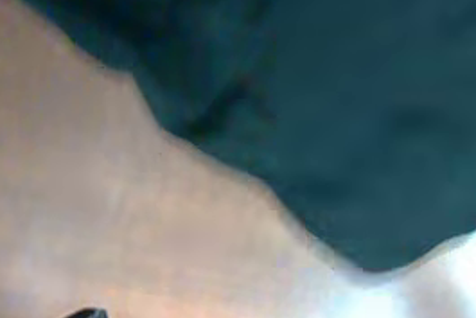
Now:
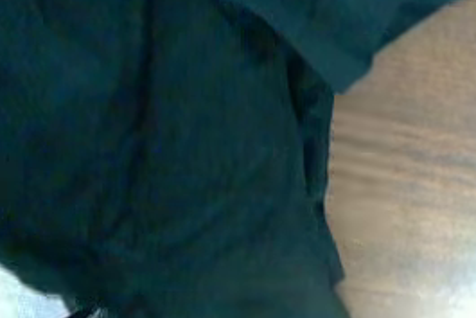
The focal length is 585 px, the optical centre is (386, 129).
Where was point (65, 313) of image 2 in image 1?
[114, 88]
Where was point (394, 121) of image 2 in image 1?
out of view
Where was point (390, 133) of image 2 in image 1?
out of view
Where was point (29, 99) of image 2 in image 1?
out of view
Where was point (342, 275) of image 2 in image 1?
out of view
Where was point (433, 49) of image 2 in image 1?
out of view
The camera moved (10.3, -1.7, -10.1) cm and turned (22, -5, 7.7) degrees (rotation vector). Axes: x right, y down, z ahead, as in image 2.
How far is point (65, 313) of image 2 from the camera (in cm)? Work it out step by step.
Match in image 1: (114, 88)
Lens distortion: small
Without the rotation = (114, 88) rotated by (-22, 5, -7.7) degrees = (172, 351)
Parallax in x = 172 - 65 = 107 px
Pixels from centre = 172 - 386 = -214 px
Depth = (focal length * move right - pixels from centre * move ahead) / parallax = (585 * 10.3 - (-214) * (-10.1)) / 107 = (6025.5 - 2161.4) / 107 = 3864.1 / 107 = 36.1 cm
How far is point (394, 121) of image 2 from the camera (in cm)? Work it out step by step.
Match in image 1: out of view, so can't triangulate
Estimated depth ≈ 34.1 cm
